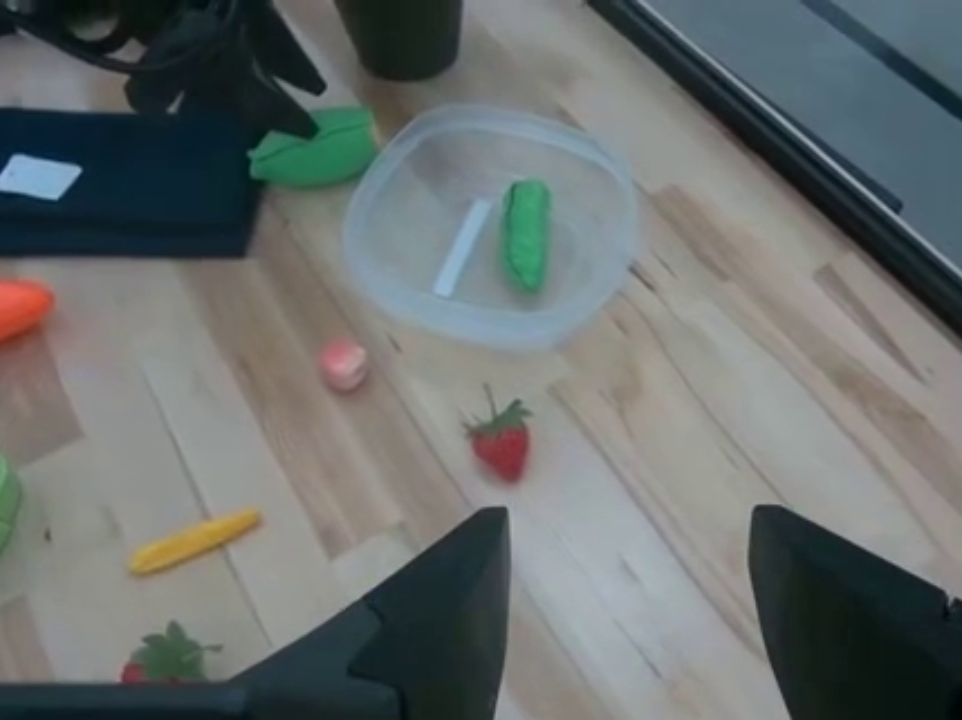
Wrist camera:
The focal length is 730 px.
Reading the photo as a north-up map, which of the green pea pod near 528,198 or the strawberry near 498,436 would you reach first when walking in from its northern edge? the green pea pod
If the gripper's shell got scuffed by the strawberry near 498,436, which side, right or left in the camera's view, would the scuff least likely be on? right
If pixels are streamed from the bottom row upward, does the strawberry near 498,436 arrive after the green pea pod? no
